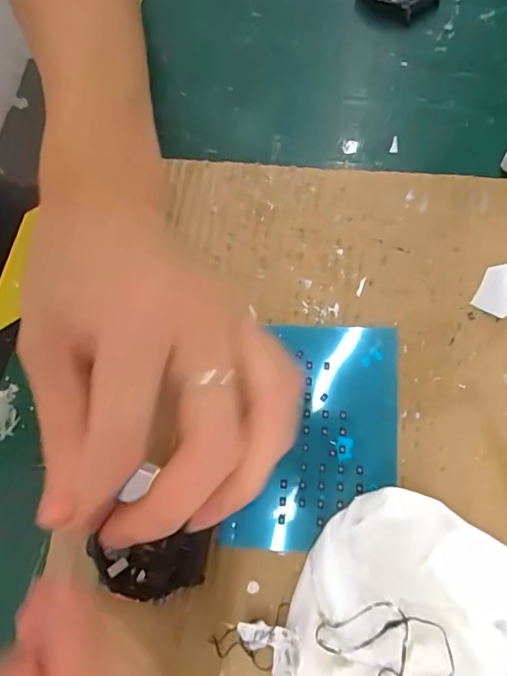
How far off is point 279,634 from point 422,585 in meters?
0.06

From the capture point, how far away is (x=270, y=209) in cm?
24.7

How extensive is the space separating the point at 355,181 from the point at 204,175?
83 mm

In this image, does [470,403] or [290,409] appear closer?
[290,409]

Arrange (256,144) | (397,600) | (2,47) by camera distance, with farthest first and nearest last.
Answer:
(2,47)
(256,144)
(397,600)

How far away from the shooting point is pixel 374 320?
8.79 inches

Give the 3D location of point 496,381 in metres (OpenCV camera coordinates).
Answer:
(0.118, 0.020, 0.208)

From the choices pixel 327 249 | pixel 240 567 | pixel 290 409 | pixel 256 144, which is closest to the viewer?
pixel 290 409

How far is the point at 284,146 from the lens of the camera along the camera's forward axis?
0.27 meters

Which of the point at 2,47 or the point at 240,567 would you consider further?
the point at 2,47

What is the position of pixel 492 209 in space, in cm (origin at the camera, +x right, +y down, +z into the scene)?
(12.7, -6.8, 22.4)

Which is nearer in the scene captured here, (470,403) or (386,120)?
(470,403)

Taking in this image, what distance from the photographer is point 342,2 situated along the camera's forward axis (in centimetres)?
28.4

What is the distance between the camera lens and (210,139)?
0.892 ft

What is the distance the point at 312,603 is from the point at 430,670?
51 mm

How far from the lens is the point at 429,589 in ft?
0.61

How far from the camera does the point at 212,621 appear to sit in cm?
20.8

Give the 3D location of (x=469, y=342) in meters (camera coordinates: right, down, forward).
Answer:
(0.107, 0.002, 0.213)

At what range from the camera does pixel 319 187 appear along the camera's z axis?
243 millimetres

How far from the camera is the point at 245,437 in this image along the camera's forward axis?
0.15m

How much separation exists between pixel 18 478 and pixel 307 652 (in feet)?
0.52

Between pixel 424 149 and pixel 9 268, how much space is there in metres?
0.24
